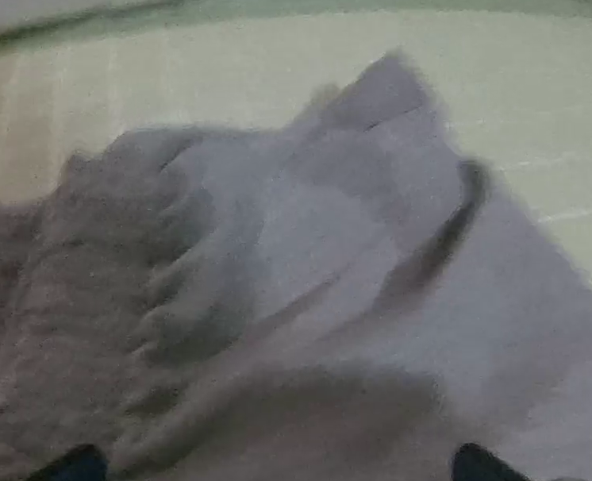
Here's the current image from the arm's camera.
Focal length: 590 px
Range to point (x=436, y=139)? Give it in millimeters. Just the number. Answer: 303
What's the spatial distance between point (x=543, y=354) and point (x=345, y=29)? Give it in millimeters. Just the number. Answer: 321
Which is at less depth: point (x=345, y=29) or point (x=360, y=194)? Answer: point (x=360, y=194)
